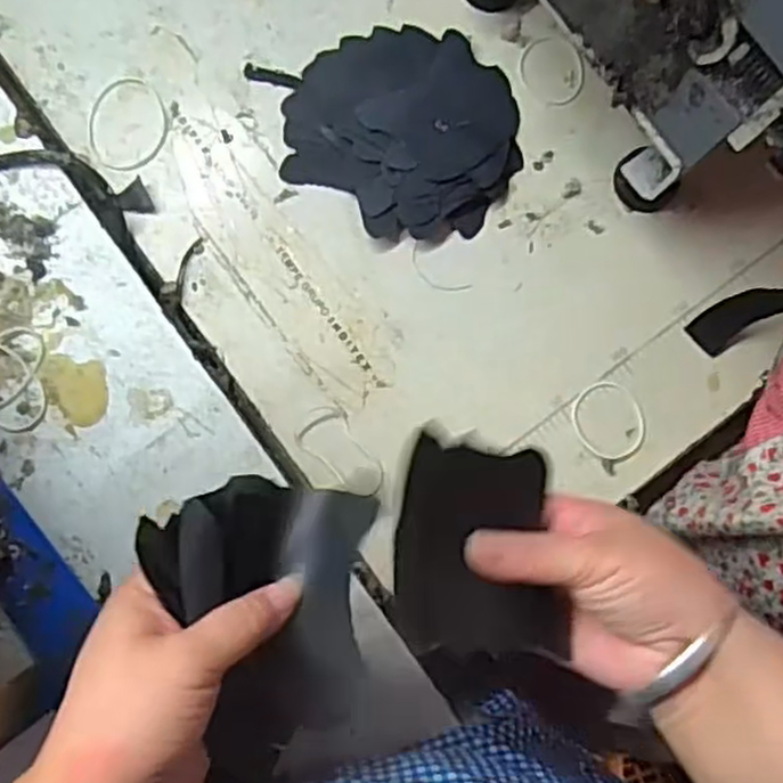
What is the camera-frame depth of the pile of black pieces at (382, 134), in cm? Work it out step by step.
Opposite edges: (245, 78), (507, 78)
True size across the line of sight ≈ 16.3 cm
Apparent size = 507 - 245 = 262 px
Focal length ≈ 840 px
Distance = focal length * true size / apparent size = 840 * 16.3 / 262 = 52.3 cm
